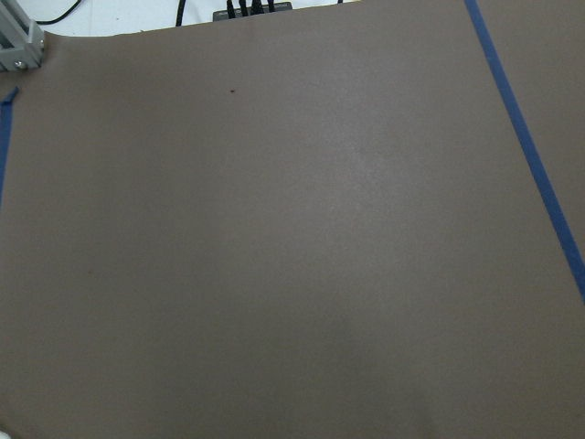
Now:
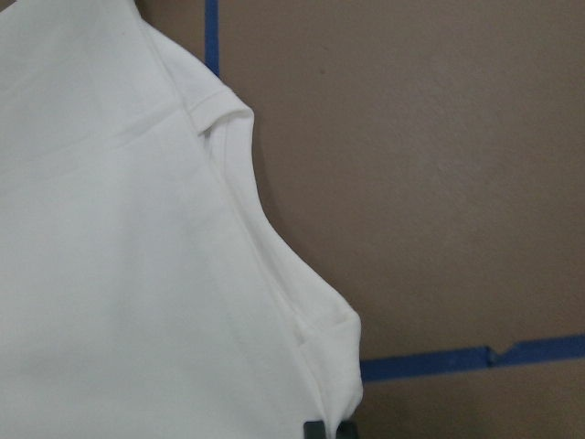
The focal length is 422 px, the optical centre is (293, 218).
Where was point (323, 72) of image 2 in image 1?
[91, 272]
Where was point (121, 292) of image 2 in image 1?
out of view
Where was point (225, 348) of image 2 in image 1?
out of view
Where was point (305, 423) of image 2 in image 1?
out of view
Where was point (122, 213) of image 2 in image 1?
out of view
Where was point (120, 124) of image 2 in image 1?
out of view
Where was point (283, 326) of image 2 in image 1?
out of view
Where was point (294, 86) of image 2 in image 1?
[62, 286]
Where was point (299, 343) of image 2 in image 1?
out of view
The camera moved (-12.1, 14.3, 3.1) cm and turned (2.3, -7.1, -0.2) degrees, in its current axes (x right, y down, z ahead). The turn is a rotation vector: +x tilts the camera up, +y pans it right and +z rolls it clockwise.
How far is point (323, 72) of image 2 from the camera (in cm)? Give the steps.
Match in image 1: (91, 272)
Lens distortion: small
With the camera's turn undone = (91, 272) rotated by (-2.3, 7.1, 0.2) degrees = (151, 286)
Parallax in y = 286 - 72 = 214 px
Pixels from centre = 286 - 218 = 68 px
Depth = (focal length × move down - pixels from centre × move ahead) / parallax = (422 × 14.3 - 68 × 3.1) / 214 = (6034.6 - 210.8) / 214 = 5823.8 / 214 = 27.2 cm
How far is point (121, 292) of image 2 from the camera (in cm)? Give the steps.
Match in image 1: out of view, so can't triangulate
Estimated depth ≈ 22.2 cm
